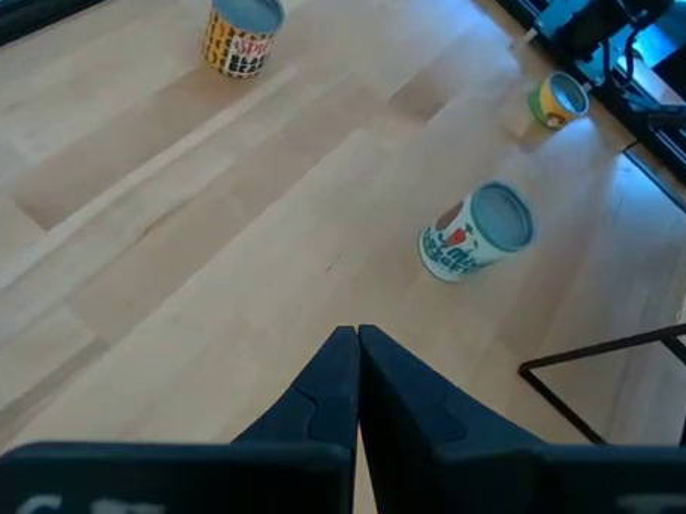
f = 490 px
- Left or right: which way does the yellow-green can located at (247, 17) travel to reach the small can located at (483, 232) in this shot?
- Right
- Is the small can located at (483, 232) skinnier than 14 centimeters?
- Yes
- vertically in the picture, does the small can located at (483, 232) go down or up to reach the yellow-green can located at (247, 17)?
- Up
